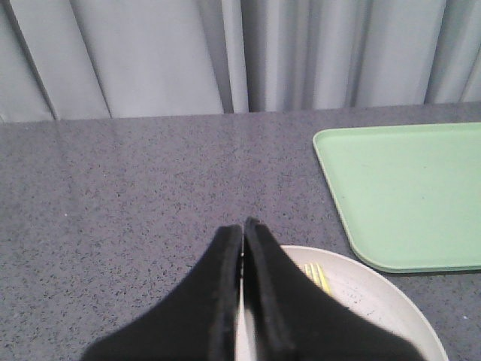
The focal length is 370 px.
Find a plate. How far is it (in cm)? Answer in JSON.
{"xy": [358, 287], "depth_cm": 31.7}
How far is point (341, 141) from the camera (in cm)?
54.5
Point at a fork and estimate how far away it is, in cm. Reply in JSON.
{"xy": [313, 270], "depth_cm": 33.2}
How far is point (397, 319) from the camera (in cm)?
29.1
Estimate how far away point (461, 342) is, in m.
0.286
